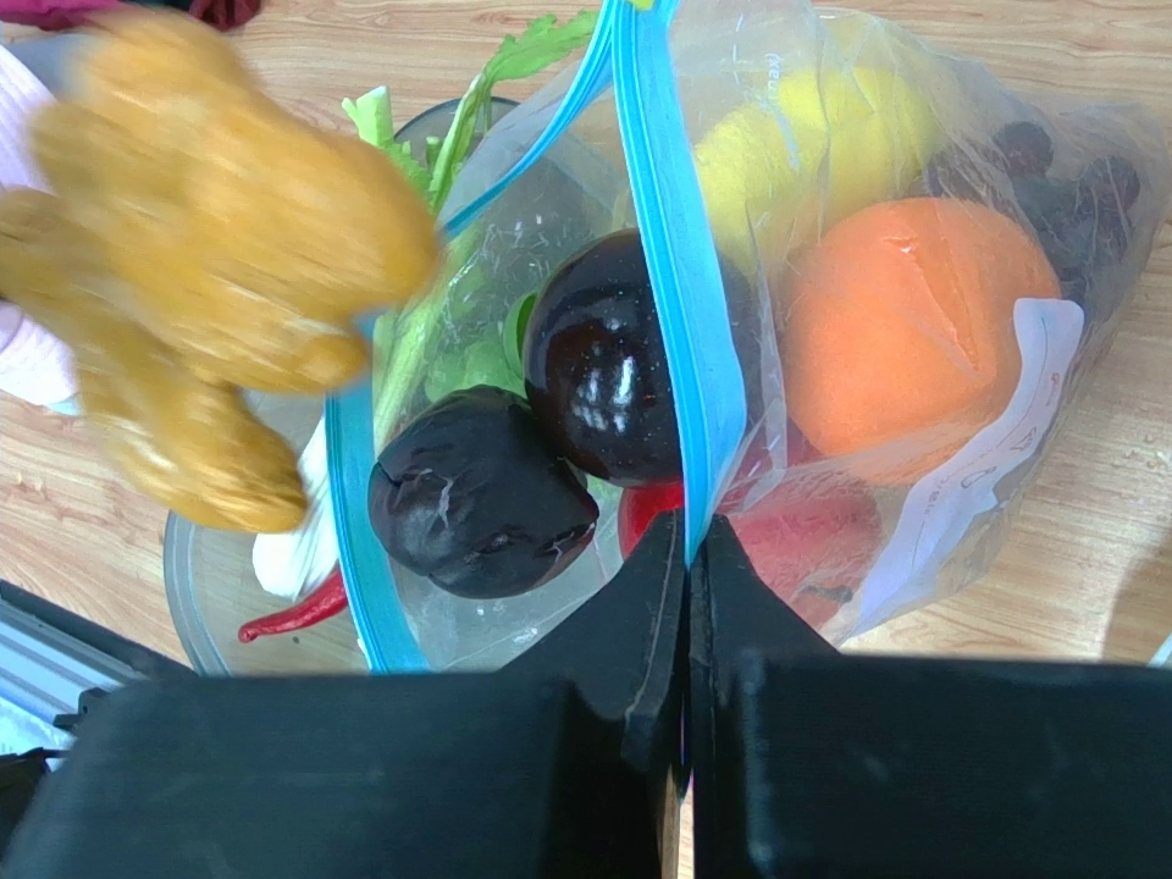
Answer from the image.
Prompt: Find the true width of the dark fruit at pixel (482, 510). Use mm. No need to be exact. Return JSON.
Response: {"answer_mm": 44}

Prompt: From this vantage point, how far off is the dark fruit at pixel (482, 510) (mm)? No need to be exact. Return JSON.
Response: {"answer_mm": 183}

